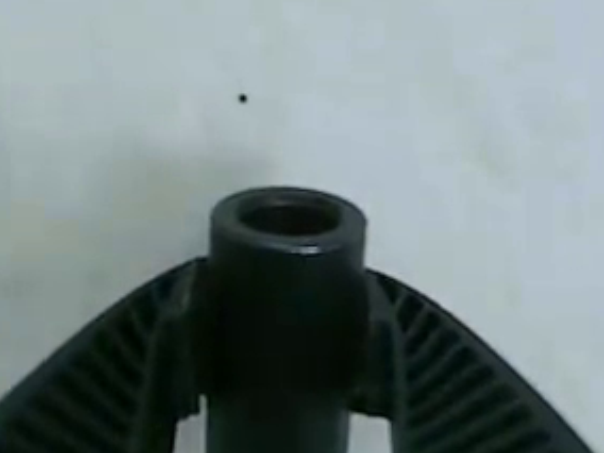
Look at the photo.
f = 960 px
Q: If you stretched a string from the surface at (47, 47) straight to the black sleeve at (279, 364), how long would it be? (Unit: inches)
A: Looks like 2.1 inches.
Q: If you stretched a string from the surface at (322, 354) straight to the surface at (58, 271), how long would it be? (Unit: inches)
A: Looks like 1.6 inches.
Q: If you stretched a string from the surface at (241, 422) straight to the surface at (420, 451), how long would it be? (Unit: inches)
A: Looks like 1.2 inches.
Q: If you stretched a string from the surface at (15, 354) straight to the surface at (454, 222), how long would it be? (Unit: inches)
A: Looks like 2.5 inches.
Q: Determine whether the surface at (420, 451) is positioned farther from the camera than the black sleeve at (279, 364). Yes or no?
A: no
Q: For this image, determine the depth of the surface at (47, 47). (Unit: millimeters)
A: The camera is 131 millimeters from the surface at (47, 47).
